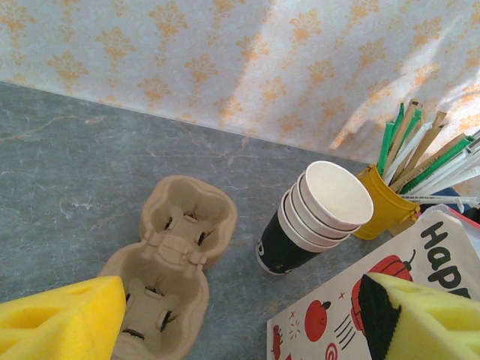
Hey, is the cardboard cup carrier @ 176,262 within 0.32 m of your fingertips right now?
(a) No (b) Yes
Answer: b
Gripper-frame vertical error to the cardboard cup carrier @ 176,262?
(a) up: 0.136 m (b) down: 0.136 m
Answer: b
